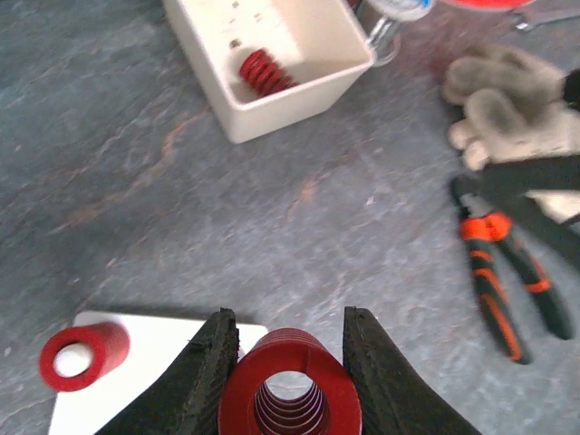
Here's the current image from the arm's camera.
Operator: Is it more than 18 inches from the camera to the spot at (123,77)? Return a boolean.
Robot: false
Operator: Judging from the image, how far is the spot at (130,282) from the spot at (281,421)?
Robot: I get 7.2 inches.
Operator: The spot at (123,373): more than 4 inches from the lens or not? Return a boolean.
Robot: true
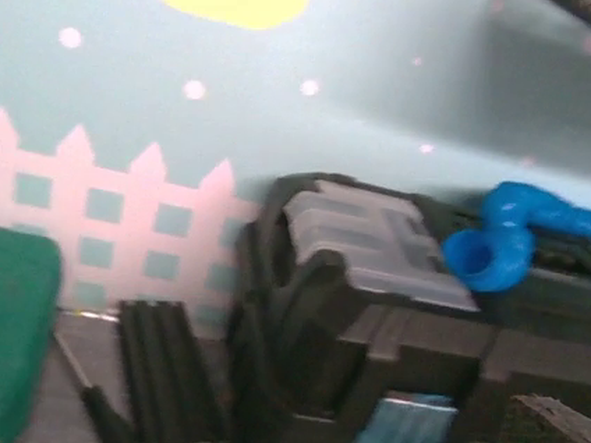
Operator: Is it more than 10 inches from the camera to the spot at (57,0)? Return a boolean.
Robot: true
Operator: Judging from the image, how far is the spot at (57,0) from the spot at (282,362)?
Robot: I get 11.5 inches.
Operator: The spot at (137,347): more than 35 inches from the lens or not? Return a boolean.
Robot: false
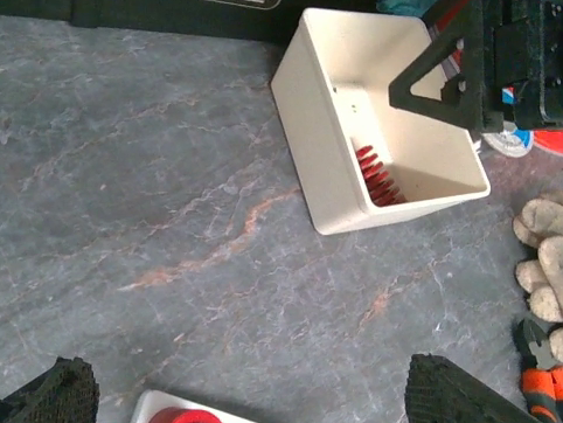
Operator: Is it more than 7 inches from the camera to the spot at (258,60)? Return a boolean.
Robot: true
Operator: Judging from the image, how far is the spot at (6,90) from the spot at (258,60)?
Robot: I get 7.5 inches.
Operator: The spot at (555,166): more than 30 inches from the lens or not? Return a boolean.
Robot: false
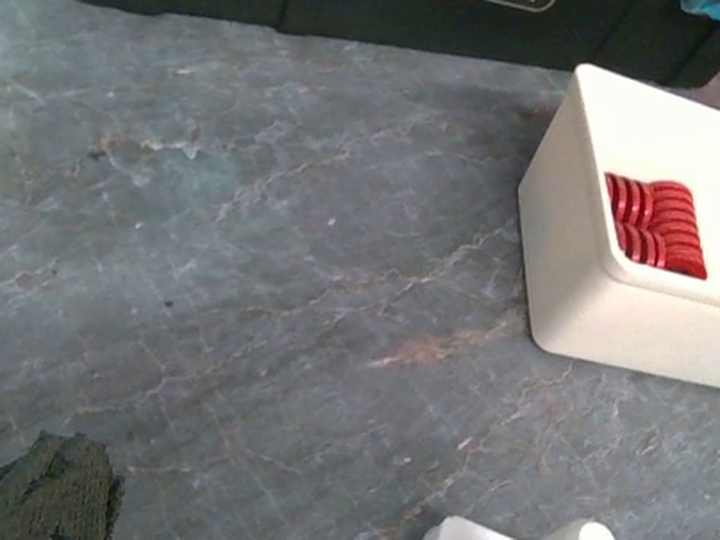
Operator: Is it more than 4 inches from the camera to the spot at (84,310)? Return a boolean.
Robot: true
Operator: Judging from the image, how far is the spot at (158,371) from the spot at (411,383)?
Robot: I get 3.5 inches.
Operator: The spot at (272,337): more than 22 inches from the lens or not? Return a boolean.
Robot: false
